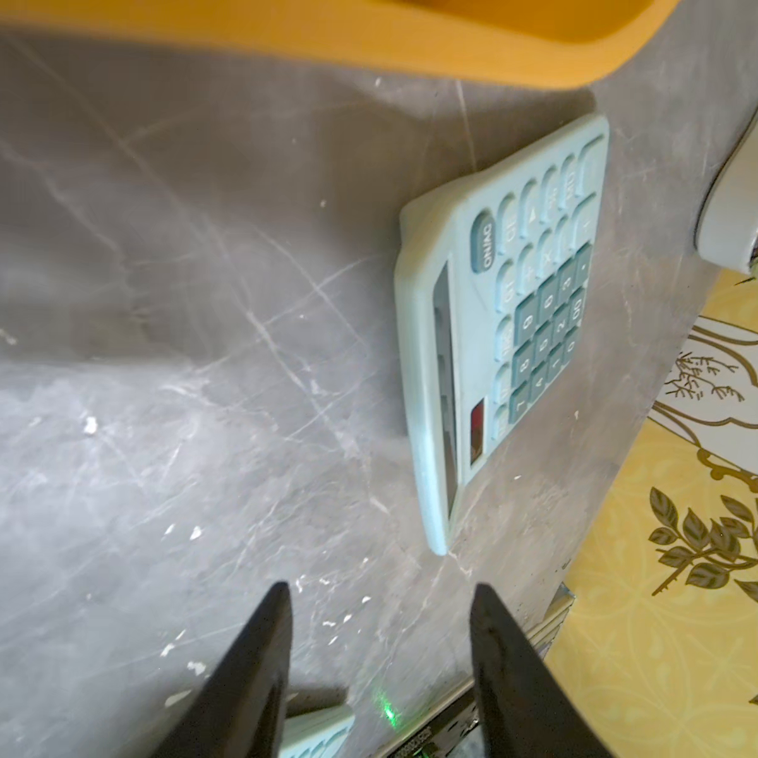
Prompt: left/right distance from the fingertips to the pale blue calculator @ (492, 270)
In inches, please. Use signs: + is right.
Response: 1.5

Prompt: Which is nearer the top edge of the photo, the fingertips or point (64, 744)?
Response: the fingertips

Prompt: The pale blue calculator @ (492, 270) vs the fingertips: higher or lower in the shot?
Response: higher

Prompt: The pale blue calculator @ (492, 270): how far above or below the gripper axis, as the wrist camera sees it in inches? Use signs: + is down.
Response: -2.0

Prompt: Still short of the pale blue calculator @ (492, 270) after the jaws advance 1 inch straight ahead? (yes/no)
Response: yes

